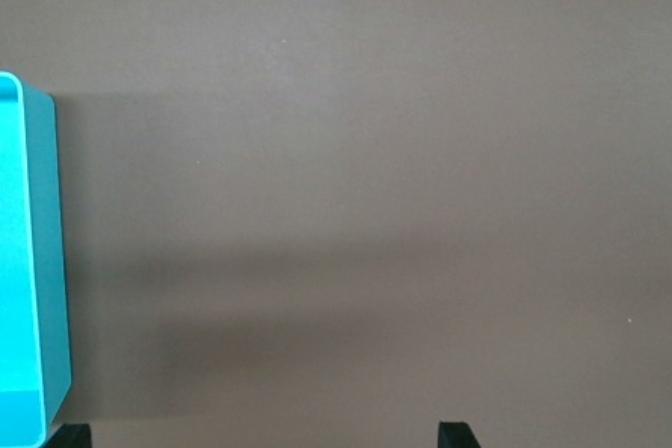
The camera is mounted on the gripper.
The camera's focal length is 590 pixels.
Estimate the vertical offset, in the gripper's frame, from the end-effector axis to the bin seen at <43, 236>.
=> 10 mm up
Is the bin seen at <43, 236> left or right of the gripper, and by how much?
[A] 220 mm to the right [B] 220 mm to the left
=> B
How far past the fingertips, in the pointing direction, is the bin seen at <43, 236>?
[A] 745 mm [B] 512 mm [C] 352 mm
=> C
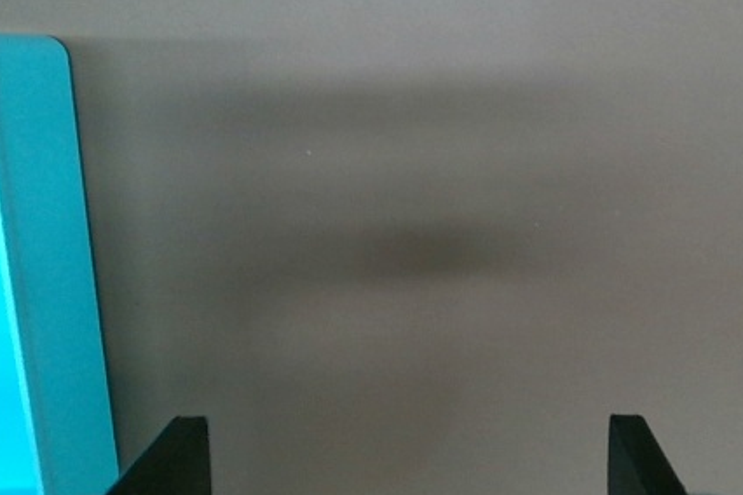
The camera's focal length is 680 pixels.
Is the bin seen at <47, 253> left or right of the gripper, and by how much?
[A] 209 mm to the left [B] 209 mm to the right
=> A
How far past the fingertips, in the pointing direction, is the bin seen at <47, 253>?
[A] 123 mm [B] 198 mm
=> B
